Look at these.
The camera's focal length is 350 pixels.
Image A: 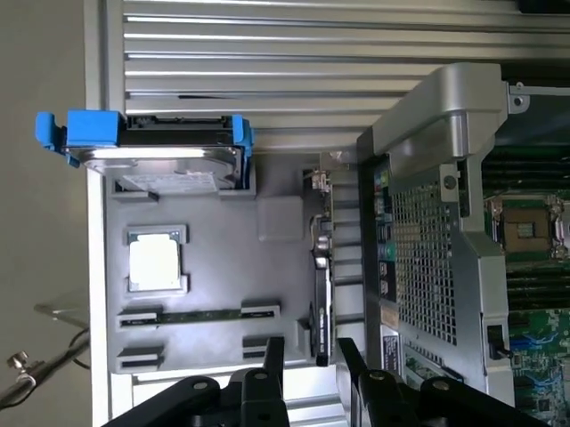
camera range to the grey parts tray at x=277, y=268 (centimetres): 35
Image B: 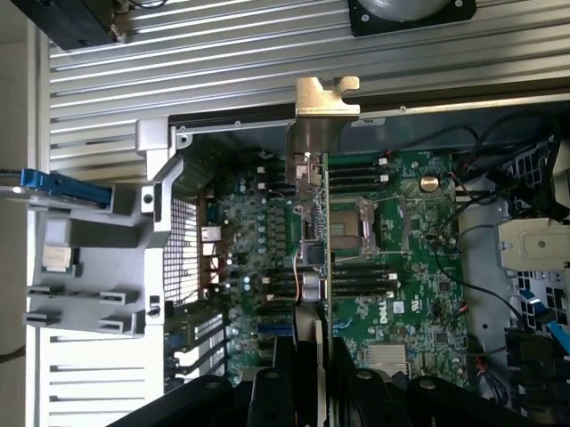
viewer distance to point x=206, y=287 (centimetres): 43
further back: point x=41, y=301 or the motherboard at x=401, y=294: point x=41, y=301
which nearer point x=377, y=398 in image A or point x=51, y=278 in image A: point x=377, y=398 in image A
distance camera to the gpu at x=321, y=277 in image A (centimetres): 28
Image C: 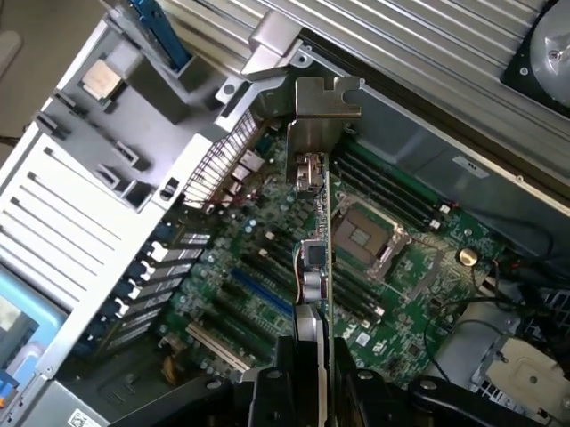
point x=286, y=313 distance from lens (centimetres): 40
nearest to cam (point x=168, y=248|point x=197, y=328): point x=168, y=248
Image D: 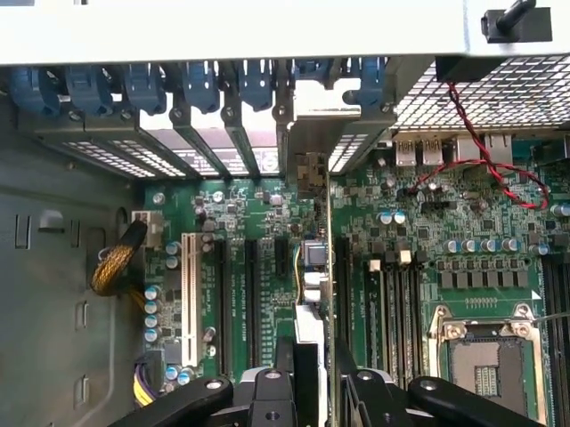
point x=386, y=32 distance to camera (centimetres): 10
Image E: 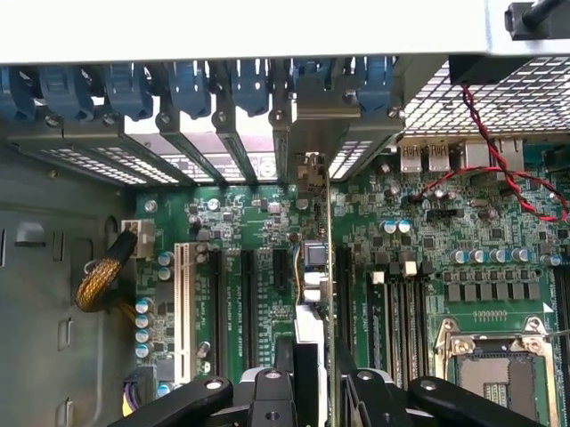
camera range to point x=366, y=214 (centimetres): 23
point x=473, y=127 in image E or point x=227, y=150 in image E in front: point x=227, y=150 in image E
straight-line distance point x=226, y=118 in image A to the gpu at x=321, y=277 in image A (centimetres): 14
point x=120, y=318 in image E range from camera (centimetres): 22
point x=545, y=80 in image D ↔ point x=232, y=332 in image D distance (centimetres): 22
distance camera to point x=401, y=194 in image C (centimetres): 41
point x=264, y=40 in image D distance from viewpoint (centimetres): 10
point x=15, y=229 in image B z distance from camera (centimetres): 131
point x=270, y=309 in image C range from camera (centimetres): 41
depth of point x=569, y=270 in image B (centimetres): 32
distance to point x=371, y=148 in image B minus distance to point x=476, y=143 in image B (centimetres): 6
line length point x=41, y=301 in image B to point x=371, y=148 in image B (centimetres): 49
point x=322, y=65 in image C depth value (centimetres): 27
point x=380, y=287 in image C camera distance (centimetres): 40
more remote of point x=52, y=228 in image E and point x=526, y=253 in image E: point x=526, y=253 in image E
